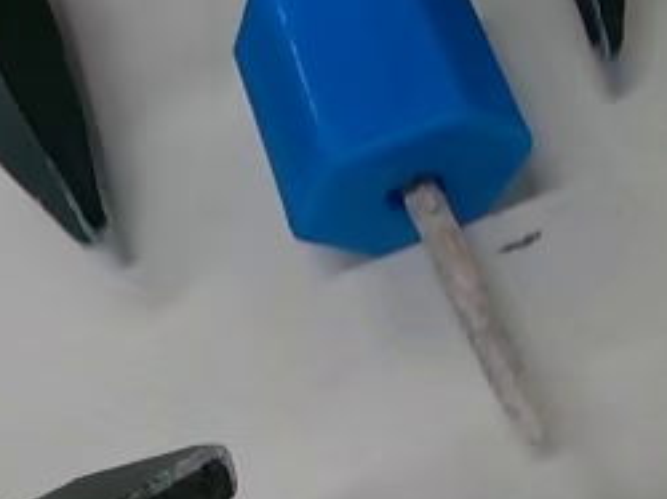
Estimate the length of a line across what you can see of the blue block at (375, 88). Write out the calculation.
True size ≈ 3.0 cm
Endpoints: (262, 134), (490, 43)
Size in pixels = sqrt((490 - 262)^2 + (134 - 43)^2) = 245 px
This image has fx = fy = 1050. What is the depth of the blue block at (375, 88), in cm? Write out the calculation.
Depth = focal length * true size / size in pixels = 1050 * 3.0 / 245 = 12.9 cm
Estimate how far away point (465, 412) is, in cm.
13.5
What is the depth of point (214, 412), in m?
0.14
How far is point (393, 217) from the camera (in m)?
0.13
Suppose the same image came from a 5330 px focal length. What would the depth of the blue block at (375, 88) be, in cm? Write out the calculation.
Depth = focal length * true size / size in pixels = 5330 * 3.0 / 245 = 65.3 cm
